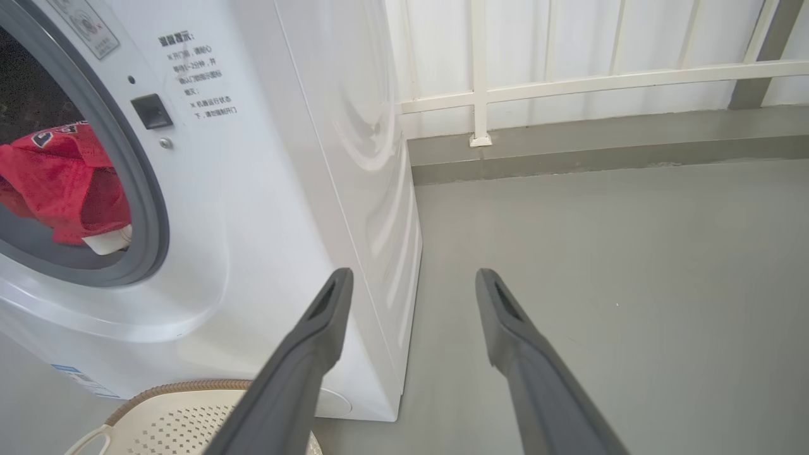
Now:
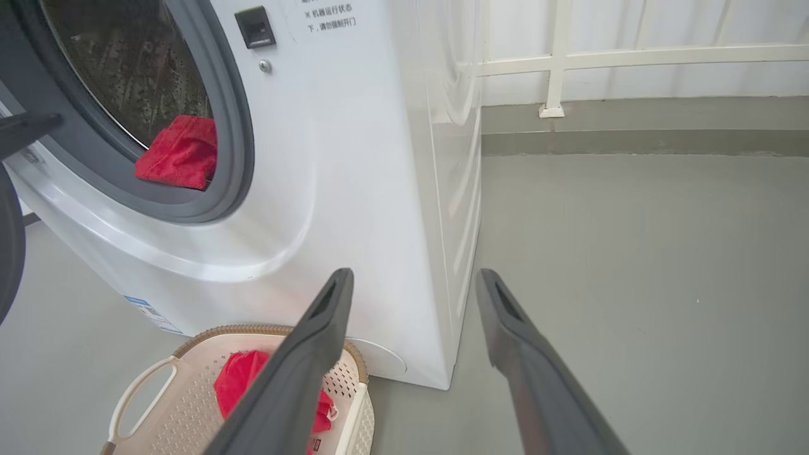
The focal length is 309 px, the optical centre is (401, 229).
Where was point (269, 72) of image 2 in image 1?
[170, 148]
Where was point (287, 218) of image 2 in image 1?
[209, 274]
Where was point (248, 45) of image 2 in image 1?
[147, 126]
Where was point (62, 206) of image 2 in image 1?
out of view
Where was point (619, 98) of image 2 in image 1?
[540, 124]
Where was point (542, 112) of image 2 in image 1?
[472, 142]
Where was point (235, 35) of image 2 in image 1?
[134, 118]
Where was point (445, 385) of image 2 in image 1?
[392, 417]
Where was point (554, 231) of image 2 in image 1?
[490, 252]
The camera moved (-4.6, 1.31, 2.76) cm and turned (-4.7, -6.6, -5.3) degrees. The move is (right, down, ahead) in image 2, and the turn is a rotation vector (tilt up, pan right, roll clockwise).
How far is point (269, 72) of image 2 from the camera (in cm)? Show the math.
Same point in image 1: (170, 148)
Lens distortion: small
With the camera's turn undone = (170, 148) rotated by (4.7, 6.6, 5.3) degrees = (225, 109)
Parallax in x = 225 - 269 = -44 px
Pixels from centre = 225 - 401 = -176 px
Depth = (focal length * move right - pixels from centre * move ahead) / parallax = (309 * (-4.6) - (-176) * 2.76) / (-44) = (-1421.4 - (-485.76)) / (-44) = -935.64 / (-44) = 21.3 cm
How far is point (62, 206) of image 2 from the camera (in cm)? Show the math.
Same point in image 1: out of view, so can't triangulate
Depth by eye ≈ 38.5 cm
